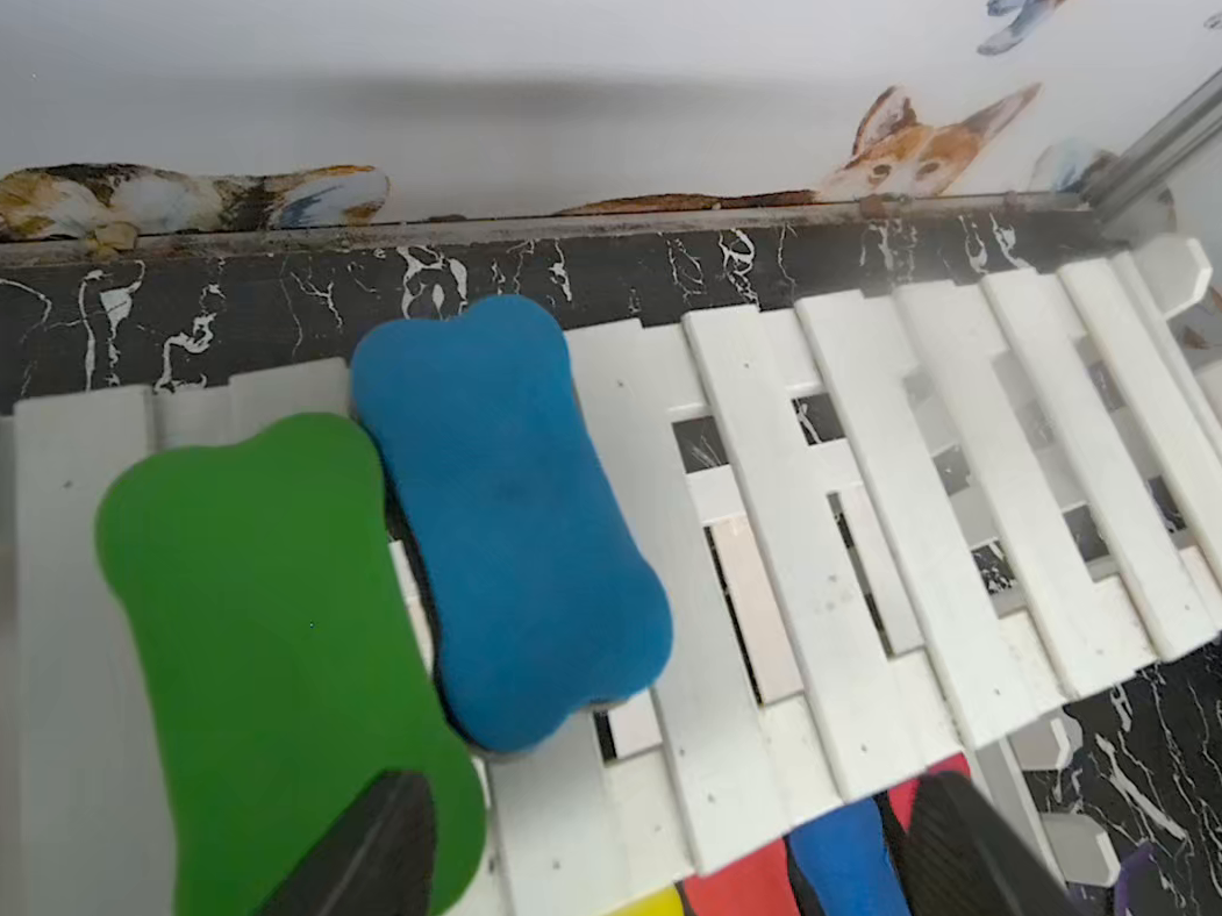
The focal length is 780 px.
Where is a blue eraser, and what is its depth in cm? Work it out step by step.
Pixel: (550, 602)
Endpoints: (454, 319), (574, 711)
Size in the image = sqrt((574 - 454)^2 + (711 - 319)^2) = 410 px
True size: about 6.6 cm
Depth = focal length * true size / size in the image = 780 * 6.6 / 410 = 12.6 cm
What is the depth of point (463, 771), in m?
0.11
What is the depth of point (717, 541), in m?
0.16
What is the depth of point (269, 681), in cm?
10.8
